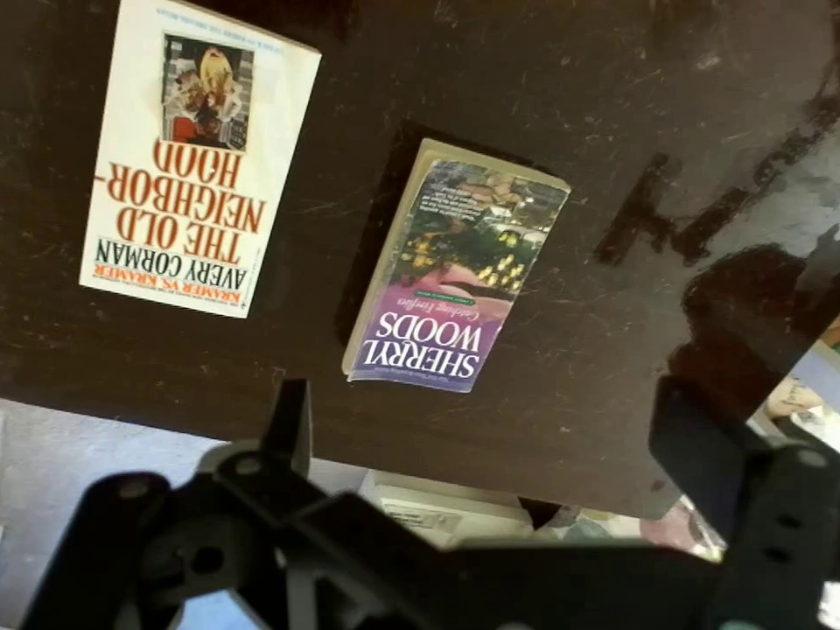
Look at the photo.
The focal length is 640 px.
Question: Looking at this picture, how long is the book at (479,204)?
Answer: 16.8 cm

